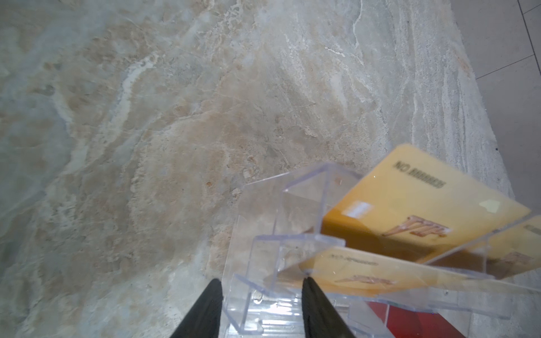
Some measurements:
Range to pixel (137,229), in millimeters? The distance between the lens and pixel (137,229) is 124 millimeters.
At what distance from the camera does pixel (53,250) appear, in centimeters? Pixel (53,250) has a depth from the camera of 10.9 centimeters.
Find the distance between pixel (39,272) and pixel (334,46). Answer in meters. Going straight from pixel (39,272) to pixel (334,46) covers 0.291 meters.
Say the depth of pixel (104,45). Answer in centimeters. Looking through the camera, pixel (104,45) is about 12.7 centimeters away.
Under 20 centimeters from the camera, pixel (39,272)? yes
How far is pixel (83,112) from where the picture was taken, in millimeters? Seen from the camera, pixel (83,112) lies at a depth of 119 millimeters.
